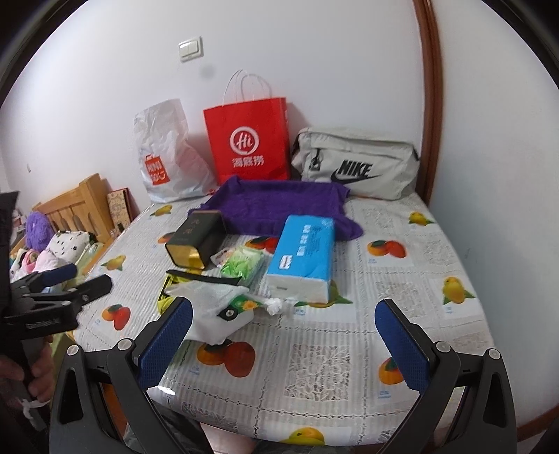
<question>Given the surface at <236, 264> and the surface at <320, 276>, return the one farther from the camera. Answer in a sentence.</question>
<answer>The surface at <236, 264> is further.</answer>
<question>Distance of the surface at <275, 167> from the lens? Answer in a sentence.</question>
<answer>It's roughly 61.7 cm from the lens.</answer>
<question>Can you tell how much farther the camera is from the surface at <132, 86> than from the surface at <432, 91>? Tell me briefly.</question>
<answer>Roughly 8.2 cm.</answer>
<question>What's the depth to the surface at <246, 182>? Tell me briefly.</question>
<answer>62.3 cm from the camera.</answer>
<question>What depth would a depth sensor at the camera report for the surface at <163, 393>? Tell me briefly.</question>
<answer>20.1 cm or so.</answer>
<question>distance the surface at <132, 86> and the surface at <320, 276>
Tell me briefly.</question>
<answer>97.3 cm</answer>
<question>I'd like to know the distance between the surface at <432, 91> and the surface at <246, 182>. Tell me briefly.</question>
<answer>Roughly 70.2 cm in a straight line.</answer>
